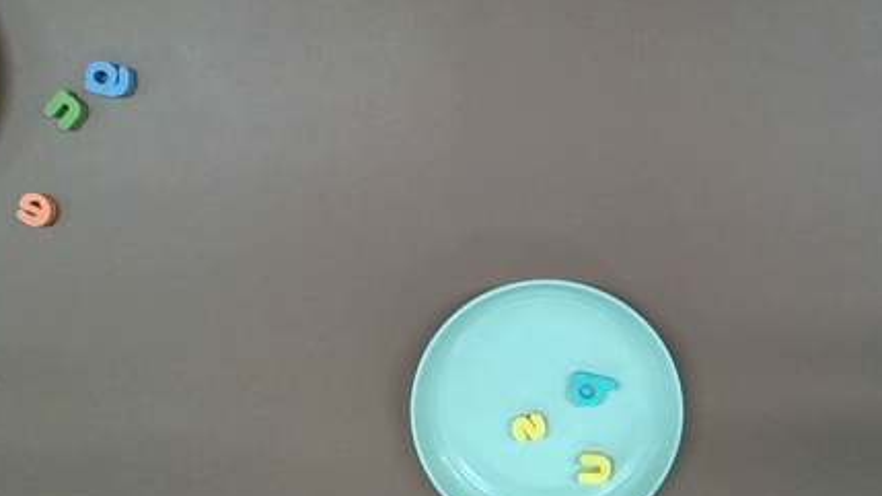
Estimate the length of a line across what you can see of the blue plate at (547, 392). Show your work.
Physical size: about 19.8 cm
Edge pixels: (412, 411), (683, 411)
Size in pixels = 683 - 412 = 271 px
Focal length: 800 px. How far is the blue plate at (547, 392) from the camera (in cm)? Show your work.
Depth = focal length * physical size / size in pixels = 800 * 19.8 / 271 = 58.5 cm
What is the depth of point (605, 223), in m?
0.58
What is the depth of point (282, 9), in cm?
57.9
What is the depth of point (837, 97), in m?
0.56
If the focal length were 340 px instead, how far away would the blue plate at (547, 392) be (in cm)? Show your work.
Depth = focal length * physical size / size in pixels = 340 * 19.8 / 271 = 24.8 cm
